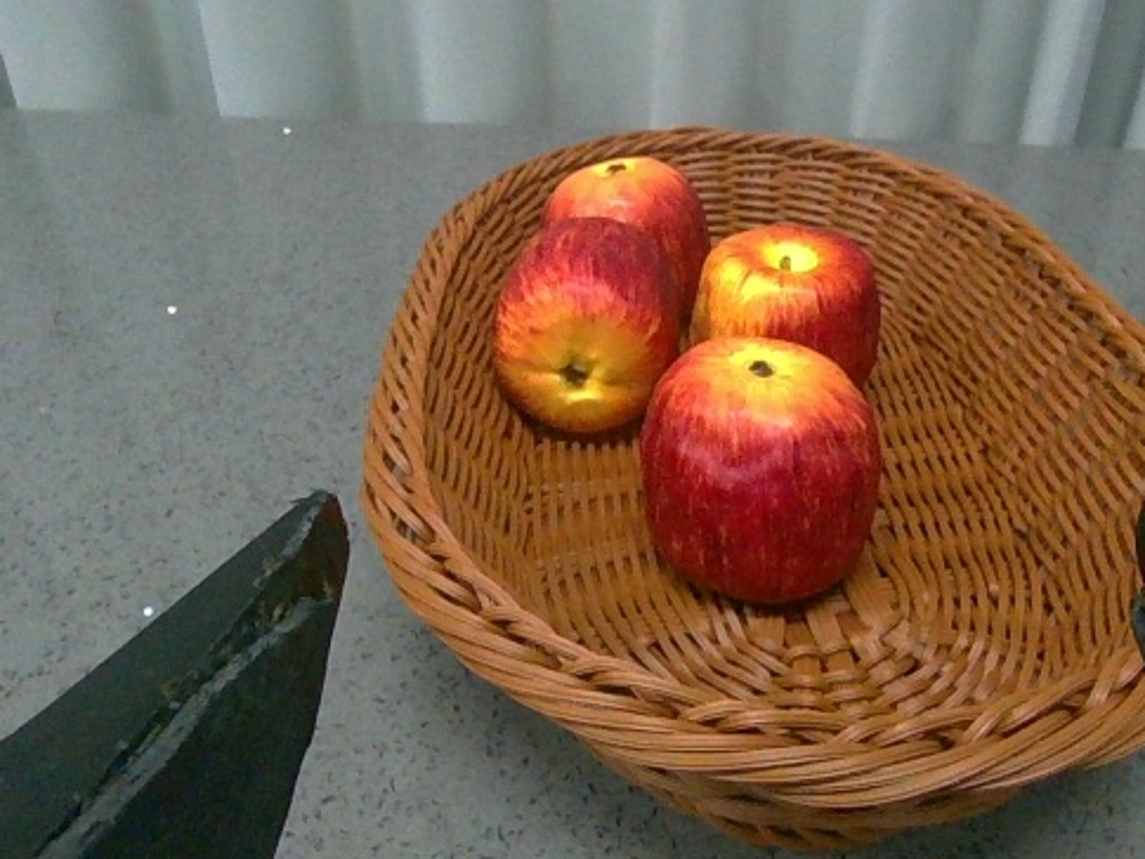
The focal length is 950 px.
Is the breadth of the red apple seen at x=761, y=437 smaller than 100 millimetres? Yes.
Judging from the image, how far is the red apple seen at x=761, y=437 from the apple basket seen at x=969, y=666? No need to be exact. Just about 82 millimetres.
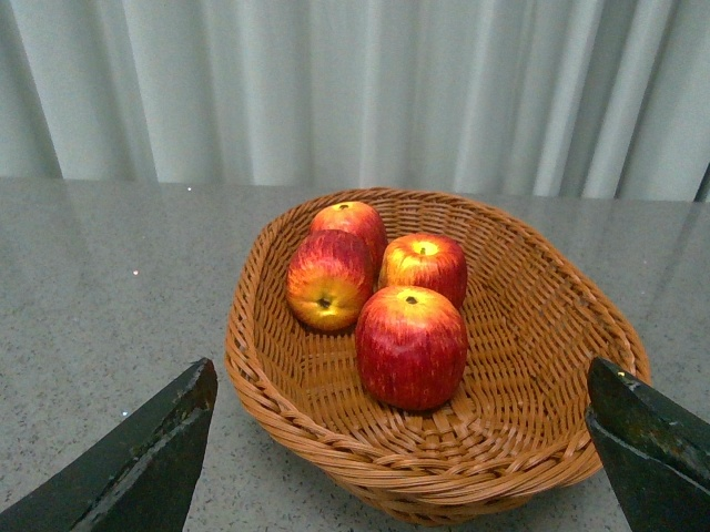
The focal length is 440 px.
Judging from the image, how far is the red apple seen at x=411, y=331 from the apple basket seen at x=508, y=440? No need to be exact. Just about 83 millimetres.
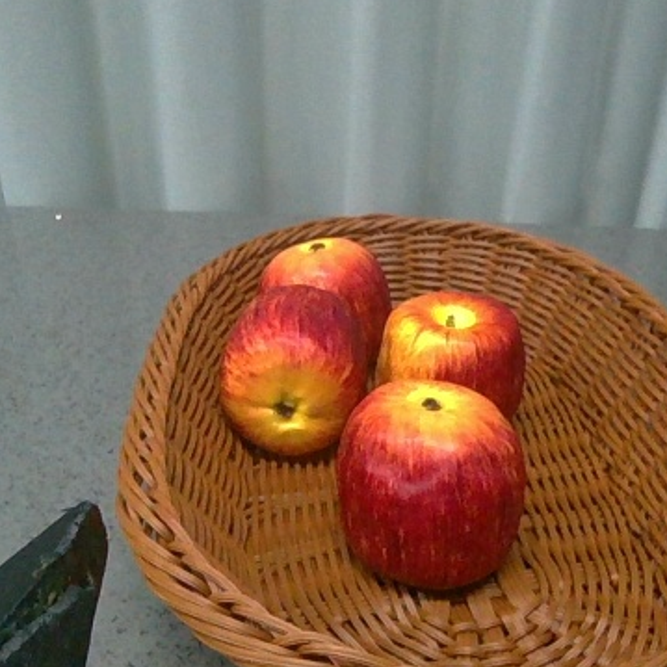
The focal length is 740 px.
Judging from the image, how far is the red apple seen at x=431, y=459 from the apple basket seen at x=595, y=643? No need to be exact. Just about 83 millimetres.
